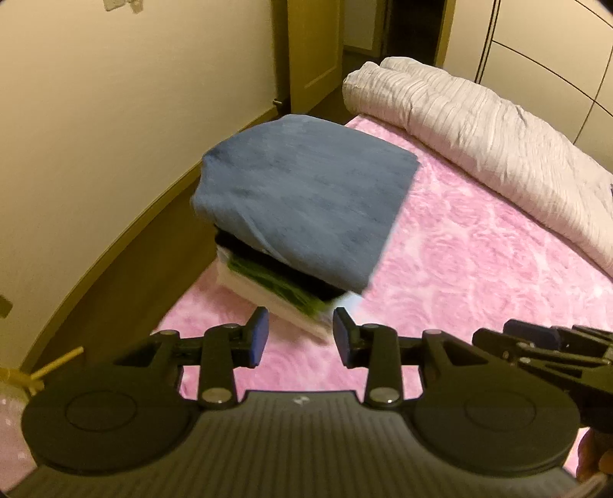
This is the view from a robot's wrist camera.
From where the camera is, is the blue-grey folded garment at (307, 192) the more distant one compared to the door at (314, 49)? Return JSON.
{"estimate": false}
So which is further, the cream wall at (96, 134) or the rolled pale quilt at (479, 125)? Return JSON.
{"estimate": "cream wall"}
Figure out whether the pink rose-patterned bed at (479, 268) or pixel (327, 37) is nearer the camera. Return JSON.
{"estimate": "pink rose-patterned bed at (479, 268)"}
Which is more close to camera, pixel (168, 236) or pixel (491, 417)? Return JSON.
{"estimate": "pixel (491, 417)"}
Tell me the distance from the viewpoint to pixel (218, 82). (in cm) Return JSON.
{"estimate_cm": 143.9}
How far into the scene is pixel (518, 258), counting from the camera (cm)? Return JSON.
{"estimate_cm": 60.0}
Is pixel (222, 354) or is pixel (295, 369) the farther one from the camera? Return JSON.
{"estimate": "pixel (295, 369)"}
